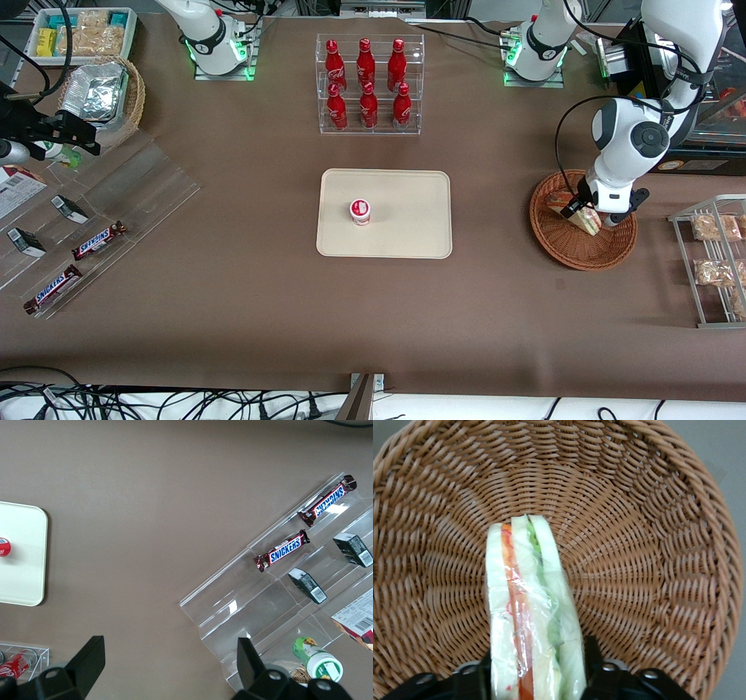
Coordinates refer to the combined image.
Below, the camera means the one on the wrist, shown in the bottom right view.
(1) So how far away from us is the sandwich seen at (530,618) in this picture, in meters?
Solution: I'd say 0.122 m.
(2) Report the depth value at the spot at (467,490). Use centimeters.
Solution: It's about 20.4 cm away.
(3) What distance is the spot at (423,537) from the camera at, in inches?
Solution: The spot at (423,537) sits about 8.0 in away.
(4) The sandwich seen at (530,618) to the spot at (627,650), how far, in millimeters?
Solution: Estimated: 120 mm.
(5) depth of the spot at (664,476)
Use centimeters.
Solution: Around 16.9 cm.
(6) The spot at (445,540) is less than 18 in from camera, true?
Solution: yes
